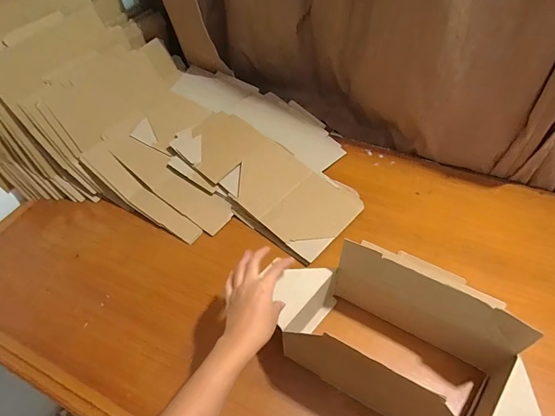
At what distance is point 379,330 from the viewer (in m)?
0.622

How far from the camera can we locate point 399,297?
62.4 cm

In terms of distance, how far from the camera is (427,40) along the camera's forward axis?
0.636 meters

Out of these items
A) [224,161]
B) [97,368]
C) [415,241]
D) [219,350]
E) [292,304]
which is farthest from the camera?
[224,161]

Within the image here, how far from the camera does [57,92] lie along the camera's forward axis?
737 millimetres

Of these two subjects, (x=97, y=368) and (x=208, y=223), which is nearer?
(x=97, y=368)

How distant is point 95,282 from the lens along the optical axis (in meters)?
0.679

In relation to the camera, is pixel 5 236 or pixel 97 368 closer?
pixel 97 368

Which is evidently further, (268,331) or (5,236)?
(5,236)

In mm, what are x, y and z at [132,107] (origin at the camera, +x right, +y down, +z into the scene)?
(-335, -231, 835)

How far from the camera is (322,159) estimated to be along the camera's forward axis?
85.6 cm

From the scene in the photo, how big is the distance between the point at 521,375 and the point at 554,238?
1.219ft

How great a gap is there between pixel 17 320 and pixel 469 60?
914 millimetres

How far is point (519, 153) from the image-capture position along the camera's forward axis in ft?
2.401

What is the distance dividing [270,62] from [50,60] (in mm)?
533

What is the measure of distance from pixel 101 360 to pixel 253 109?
0.652 meters

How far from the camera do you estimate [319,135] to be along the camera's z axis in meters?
0.897

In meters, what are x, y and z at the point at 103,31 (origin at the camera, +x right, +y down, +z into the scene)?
(-0.384, -0.389, 0.796)

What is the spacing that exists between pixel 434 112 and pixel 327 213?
302 millimetres

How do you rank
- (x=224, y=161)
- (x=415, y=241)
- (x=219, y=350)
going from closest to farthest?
(x=219, y=350)
(x=415, y=241)
(x=224, y=161)

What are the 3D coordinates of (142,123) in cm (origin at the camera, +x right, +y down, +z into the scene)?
(-31.1, -19.5, 83.5)

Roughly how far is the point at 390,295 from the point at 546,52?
0.475 m

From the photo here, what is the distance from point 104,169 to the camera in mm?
780
